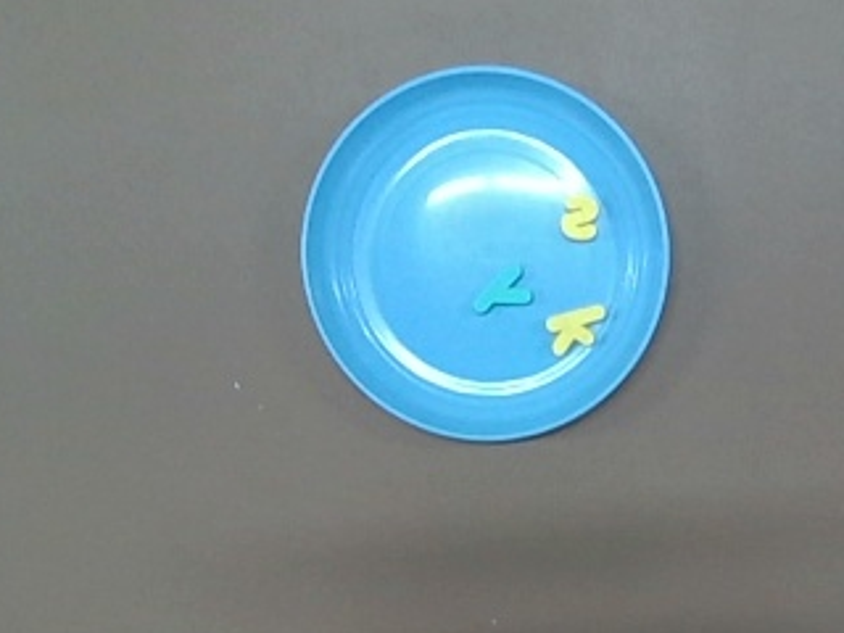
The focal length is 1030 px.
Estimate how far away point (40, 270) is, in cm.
57.8
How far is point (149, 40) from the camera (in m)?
0.555
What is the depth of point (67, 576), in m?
0.610
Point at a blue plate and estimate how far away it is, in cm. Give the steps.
Location: (486, 238)
Opposite edges: (486, 67), (486, 439)
Size in the image = 439 - 67 = 372 px
Real size ~ 19.7 cm
Depth = focal length * real size / size in the image = 1030 * 19.7 / 372 = 54.5 cm
